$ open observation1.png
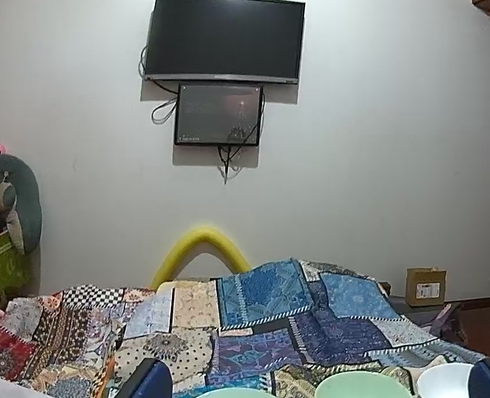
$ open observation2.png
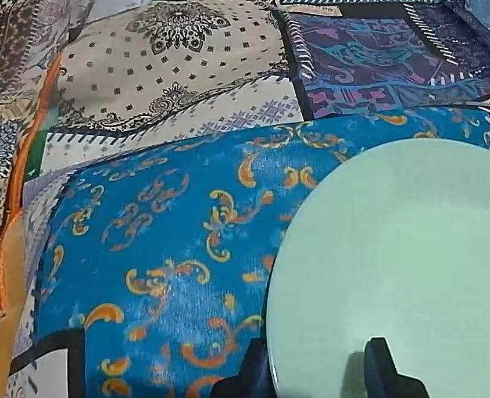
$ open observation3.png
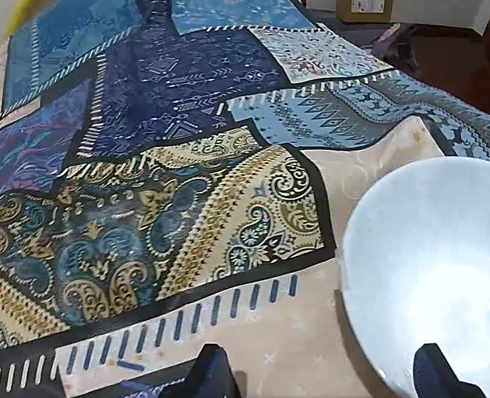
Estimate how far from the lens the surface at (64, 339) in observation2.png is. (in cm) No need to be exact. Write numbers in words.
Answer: Twelve centimetres.
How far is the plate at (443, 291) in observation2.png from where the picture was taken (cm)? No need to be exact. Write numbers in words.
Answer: Thirteen centimetres.
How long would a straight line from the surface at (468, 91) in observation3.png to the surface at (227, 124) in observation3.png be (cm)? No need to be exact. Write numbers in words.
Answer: One hundred fifty-three centimetres.
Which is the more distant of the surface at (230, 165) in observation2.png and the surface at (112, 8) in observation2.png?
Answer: The surface at (112, 8) in observation2.png.
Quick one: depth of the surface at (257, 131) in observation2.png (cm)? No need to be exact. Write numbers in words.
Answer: Seventeen centimetres.
